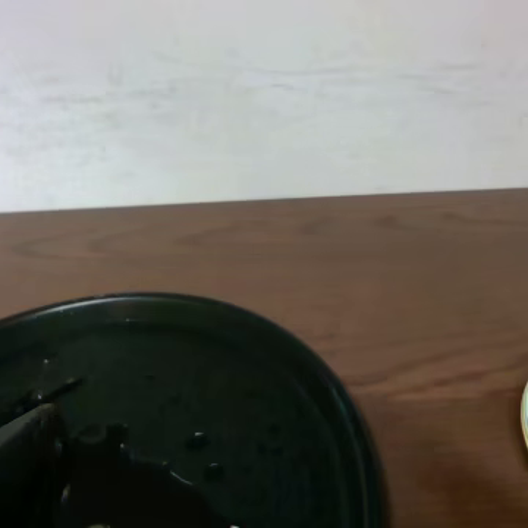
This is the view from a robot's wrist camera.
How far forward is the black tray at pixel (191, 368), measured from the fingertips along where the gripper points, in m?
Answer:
0.208 m
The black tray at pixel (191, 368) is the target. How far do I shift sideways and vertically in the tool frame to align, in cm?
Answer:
7.2 cm to the left, 14.2 cm down
